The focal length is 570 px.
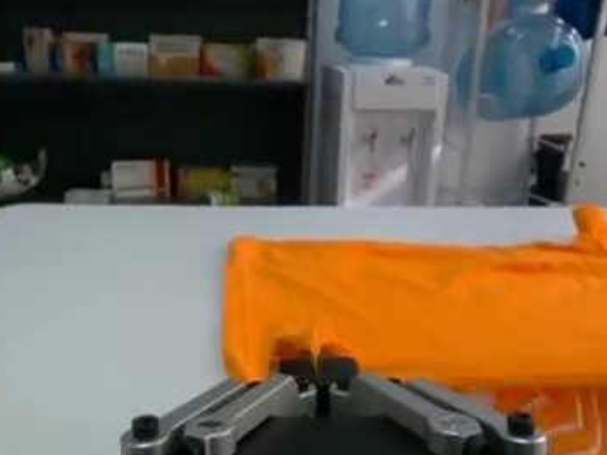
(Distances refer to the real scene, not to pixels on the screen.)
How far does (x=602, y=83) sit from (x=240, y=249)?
1.897m

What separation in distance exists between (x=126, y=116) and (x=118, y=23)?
27.8 centimetres

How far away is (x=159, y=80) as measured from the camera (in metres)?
1.562

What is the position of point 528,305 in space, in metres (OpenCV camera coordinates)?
(0.170, 0.059, 0.435)

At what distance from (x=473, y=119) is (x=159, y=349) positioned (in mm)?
1448

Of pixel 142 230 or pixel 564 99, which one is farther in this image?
pixel 564 99

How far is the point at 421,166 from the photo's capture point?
1619 millimetres

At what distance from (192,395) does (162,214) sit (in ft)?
1.038

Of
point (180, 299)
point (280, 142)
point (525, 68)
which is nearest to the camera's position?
point (180, 299)

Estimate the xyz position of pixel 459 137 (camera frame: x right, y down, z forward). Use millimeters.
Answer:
(496, -288, 1836)

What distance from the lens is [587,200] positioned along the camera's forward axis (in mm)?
2126

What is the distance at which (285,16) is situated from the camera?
1.756 meters

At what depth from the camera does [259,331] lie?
0.382 m

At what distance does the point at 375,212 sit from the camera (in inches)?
24.64

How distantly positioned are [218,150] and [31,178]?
1.899ft

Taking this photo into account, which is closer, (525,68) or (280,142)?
(525,68)

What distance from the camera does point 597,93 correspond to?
1.986 m

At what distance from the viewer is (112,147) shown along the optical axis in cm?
180.7

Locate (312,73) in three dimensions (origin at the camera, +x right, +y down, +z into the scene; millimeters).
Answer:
(25, -430, 1598)

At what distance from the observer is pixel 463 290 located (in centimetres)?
45.7

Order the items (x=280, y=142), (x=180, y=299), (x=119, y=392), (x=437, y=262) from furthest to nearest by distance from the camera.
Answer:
(x=280, y=142), (x=437, y=262), (x=180, y=299), (x=119, y=392)

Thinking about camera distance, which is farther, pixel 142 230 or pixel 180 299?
pixel 142 230

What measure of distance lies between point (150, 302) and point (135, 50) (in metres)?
1.416
